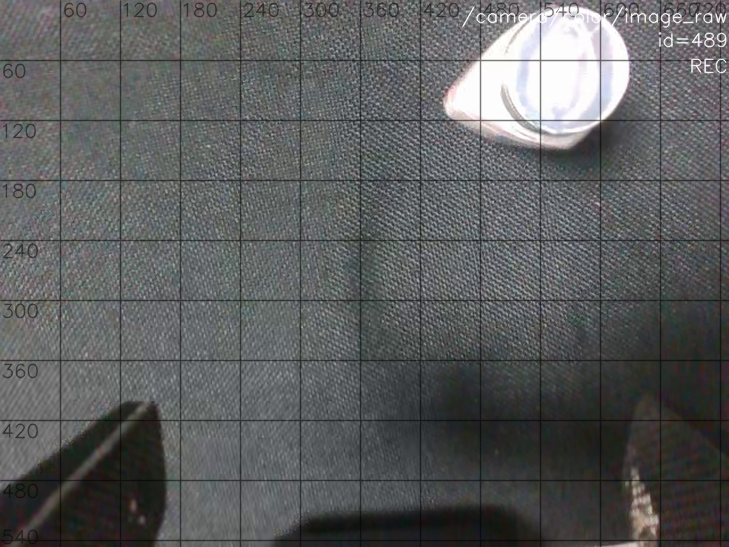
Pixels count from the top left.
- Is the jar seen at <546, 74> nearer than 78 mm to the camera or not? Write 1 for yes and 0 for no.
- 0
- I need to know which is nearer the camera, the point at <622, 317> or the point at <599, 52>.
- the point at <599, 52>
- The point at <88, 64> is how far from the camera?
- 256 mm
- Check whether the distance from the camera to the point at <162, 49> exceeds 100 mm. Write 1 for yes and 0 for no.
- 1
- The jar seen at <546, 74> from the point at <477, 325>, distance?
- 119 mm
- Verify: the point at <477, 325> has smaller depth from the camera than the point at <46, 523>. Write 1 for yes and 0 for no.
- 0
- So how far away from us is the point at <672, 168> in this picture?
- 262 mm
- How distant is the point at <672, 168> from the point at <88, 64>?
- 220 mm
